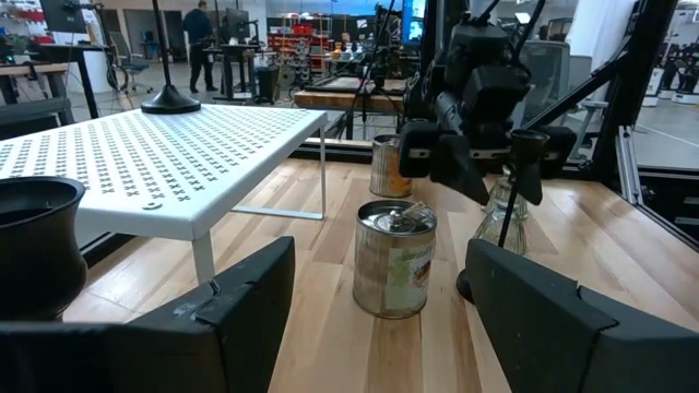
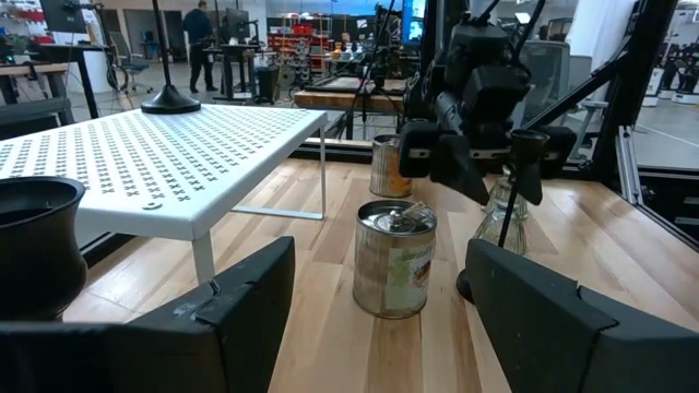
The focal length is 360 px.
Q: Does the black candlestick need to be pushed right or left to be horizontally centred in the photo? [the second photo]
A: Right
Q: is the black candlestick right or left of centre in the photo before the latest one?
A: Left
